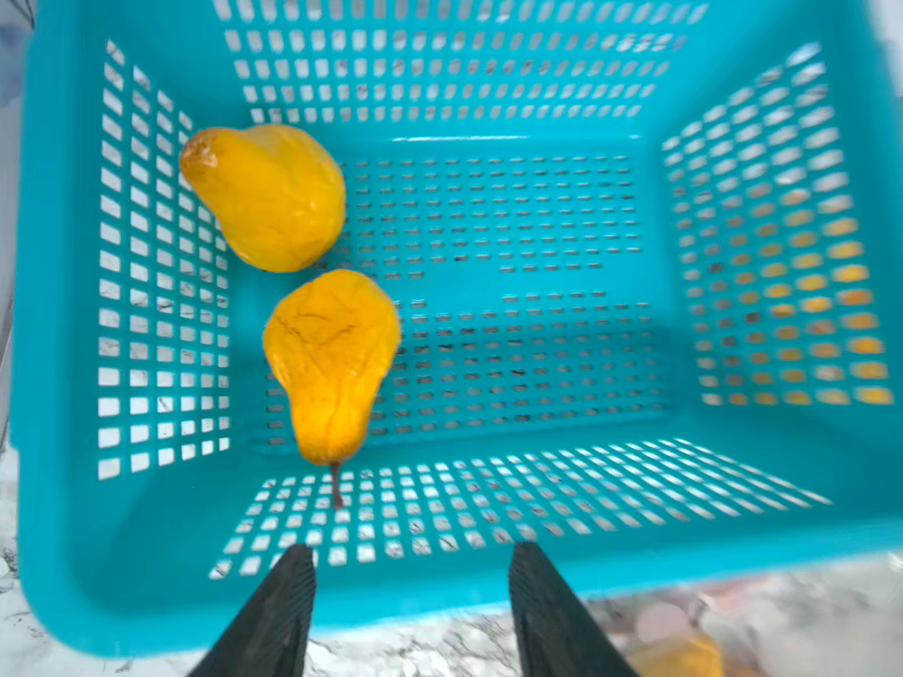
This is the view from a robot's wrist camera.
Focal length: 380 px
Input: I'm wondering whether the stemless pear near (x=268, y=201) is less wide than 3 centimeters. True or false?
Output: False.
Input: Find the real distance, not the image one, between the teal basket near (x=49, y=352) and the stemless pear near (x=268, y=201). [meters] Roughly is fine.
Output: 0.10 meters.
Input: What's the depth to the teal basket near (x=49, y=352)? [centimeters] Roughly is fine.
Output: 12 centimeters.
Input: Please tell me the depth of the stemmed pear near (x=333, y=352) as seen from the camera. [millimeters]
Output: 177 millimeters.
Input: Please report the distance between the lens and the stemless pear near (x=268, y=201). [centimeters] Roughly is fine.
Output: 18 centimeters.
